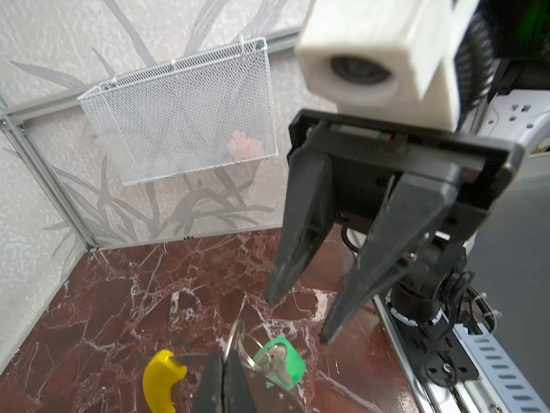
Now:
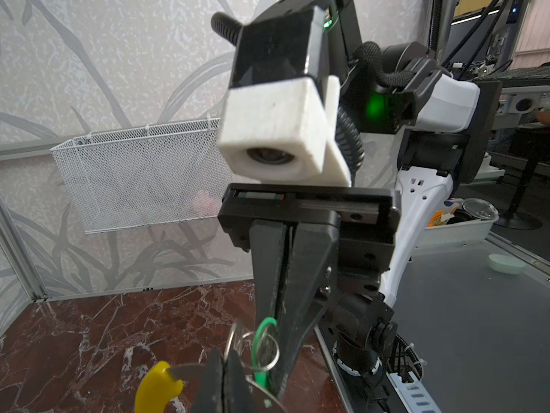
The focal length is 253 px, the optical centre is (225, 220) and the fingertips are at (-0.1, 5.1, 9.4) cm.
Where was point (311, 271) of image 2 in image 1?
[404, 232]
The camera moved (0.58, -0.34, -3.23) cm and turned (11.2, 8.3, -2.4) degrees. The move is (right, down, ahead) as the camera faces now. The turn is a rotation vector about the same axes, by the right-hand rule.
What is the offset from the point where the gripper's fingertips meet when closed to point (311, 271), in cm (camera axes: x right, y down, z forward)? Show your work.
Match in image 1: (404, 232)
Lens distortion: small
With the camera's turn undone = (404, 232) rotated by (-11.2, -8.3, 2.4) degrees = (356, 286)
Disparity in x = 356 − 311 = 45 px
Pixels from centre = 356 − 225 = 131 px
Depth = (focal length × move right − pixels from centre × move ahead) / disparity = (253 × 0.58 − 131 × (-3.23)) / 45 = (146.74 − (-423.13)) / 45 = 569.87 / 45 = 12.7 cm
Right of the camera ≈ 4.3 cm
Down from the camera ≈ 2.4 cm
Offset = (right, down, depth) − fingertips = (4.3, 2.4, 12.7) − (-0.1, 5.1, 9.4) = (4.4, -2.7, 3.3) cm
Between the fingers? no
